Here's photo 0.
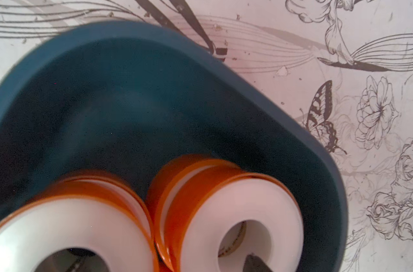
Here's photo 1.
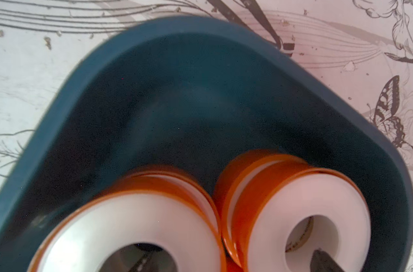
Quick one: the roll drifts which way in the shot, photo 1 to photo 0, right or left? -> left
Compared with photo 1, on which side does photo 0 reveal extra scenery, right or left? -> right
